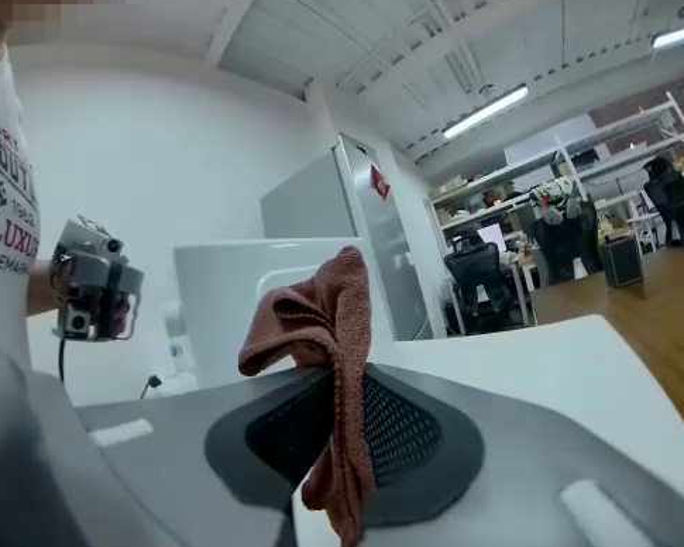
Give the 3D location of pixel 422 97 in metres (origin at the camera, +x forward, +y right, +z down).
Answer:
(2.046, 0.978, -2.174)

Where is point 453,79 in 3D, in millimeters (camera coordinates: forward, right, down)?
(1740, 1287, -2269)

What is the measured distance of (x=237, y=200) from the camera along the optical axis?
3.658 feet

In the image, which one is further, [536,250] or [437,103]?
[437,103]

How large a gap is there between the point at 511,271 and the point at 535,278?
10.77 inches

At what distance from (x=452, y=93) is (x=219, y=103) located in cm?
265.2

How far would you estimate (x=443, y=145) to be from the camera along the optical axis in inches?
117.79

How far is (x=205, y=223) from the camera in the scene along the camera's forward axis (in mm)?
975

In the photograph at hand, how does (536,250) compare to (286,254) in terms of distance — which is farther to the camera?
(536,250)

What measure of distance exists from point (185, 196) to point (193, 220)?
0.460ft

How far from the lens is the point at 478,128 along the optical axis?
2.56 meters

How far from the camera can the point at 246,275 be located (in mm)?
222

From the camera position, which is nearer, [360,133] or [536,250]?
[536,250]

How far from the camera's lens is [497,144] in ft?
8.23

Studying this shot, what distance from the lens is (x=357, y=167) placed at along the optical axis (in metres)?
0.79

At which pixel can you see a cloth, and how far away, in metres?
(351, 368), 0.093 metres

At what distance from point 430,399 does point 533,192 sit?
179.2cm

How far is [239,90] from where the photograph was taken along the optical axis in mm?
1225
